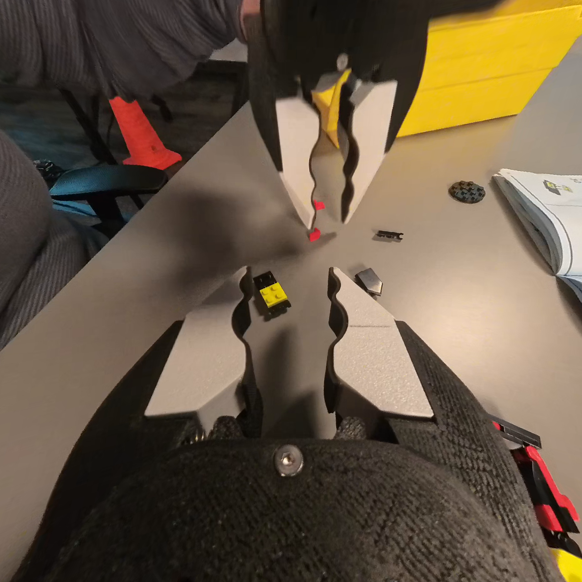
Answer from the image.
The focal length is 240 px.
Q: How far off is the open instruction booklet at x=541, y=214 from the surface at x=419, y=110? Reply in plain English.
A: The open instruction booklet at x=541, y=214 lies at a distance from the surface at x=419, y=110 of about 18.5 cm.
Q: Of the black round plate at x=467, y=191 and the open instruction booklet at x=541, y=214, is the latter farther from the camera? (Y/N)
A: N
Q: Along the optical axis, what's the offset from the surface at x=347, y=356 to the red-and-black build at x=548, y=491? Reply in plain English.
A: The camera's distance to the red-and-black build at x=548, y=491 is greater than its distance to the surface at x=347, y=356 by 2.9 cm.
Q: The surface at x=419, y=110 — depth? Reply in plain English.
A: The z-distance from the camera to the surface at x=419, y=110 is 29.4 cm.
